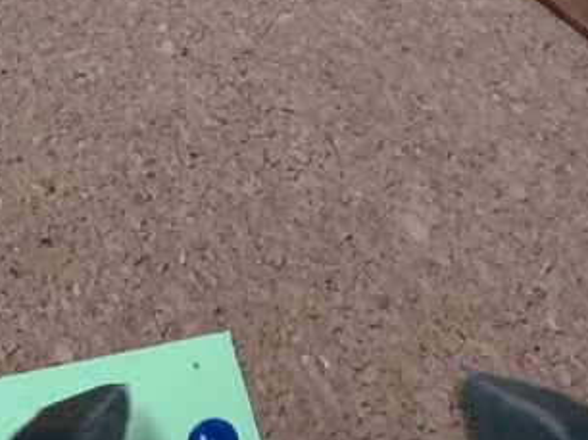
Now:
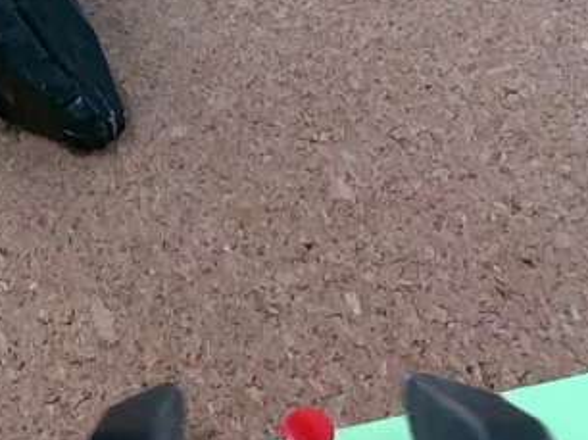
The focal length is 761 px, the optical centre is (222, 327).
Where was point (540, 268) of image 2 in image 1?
[57, 246]
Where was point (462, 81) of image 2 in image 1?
[37, 65]
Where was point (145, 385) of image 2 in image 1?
out of view
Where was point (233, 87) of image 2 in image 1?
out of view
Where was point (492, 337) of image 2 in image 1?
out of view
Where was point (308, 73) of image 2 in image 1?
out of view
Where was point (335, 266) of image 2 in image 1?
out of view
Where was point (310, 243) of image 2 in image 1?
out of view
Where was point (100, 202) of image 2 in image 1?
out of view
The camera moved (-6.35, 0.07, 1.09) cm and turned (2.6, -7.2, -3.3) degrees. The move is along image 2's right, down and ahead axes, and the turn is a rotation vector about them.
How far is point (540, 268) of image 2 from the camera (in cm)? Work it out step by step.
Match in image 1: (57, 246)
Lens distortion: small
Corrected for the turn = (57, 246) rotated by (-2.6, 7.2, 3.3) degrees = (159, 276)
Shift in x = 159 - 540 = -381 px
Pixels from centre = 159 - 222 = -63 px
Depth = (focal length × move right - pixels from centre × move ahead) / shift = (761 × (-6.35) - (-63) × 1.09) / (-381) = (-4832.35 - (-68.67)) / (-381) = -4763.68 / (-381) = 12.5 cm
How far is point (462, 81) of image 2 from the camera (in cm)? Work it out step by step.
Match in image 1: (37, 65)
Lens distortion: small
Corrected for the turn = (37, 65) rotated by (-2.6, 7.2, 3.3) degrees = (151, 101)
Shift in x = 151 - 462 = -311 px
Pixels from centre = 151 - 222 = -71 px
Depth = (focal length × move right - pixels from centre × move ahead) / shift = (761 × (-6.35) - (-71) × 1.09) / (-311) = (-4832.35 - (-77.39)) / (-311) = -4754.96 / (-311) = 15.3 cm
